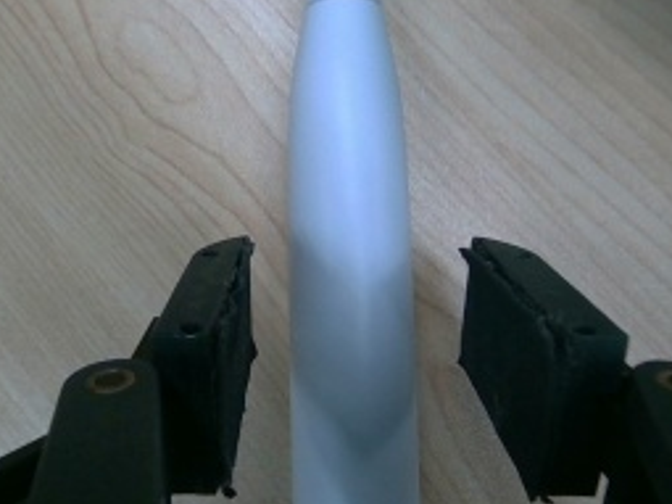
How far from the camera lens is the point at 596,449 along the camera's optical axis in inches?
2.92

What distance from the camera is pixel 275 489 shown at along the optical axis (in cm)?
12.7

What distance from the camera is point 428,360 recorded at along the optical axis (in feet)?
0.422

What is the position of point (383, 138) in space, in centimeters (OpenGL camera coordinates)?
(0.9, 2.2, -11.1)

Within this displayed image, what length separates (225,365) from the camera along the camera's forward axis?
0.077 m

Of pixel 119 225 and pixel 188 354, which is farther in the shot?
pixel 119 225

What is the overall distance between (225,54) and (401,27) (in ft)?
0.134

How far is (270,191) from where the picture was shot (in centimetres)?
12.9

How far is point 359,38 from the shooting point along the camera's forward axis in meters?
0.114

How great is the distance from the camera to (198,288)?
0.266ft

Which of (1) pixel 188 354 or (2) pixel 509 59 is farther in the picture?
(2) pixel 509 59

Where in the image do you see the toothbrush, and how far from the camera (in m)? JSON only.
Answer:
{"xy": [349, 273], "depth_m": 0.108}

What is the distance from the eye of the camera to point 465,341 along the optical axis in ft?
0.331

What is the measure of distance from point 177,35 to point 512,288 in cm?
9.5

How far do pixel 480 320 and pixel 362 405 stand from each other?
0.096 feet

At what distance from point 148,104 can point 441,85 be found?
2.64 inches

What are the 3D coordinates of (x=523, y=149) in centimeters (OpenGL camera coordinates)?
(4.2, 2.3, -13.0)
